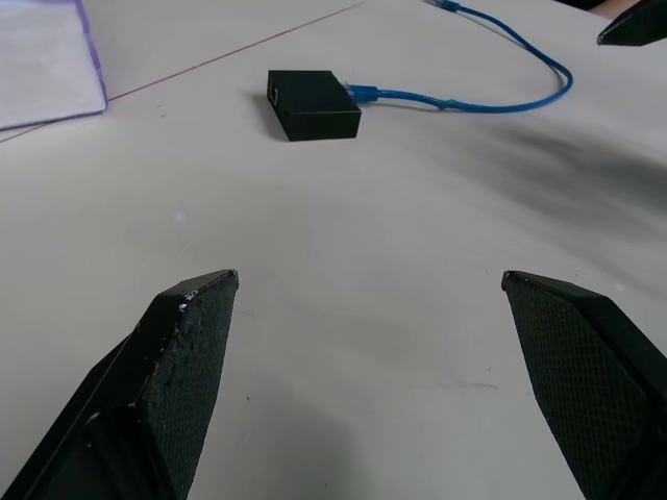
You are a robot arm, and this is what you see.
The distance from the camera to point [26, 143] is 20.9 centimeters.
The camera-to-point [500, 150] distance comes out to 27.8 centimeters.
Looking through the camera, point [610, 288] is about 20.3 centimeters away.
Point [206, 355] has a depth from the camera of 8.0 centimeters.
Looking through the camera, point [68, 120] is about 22.7 centimeters away.
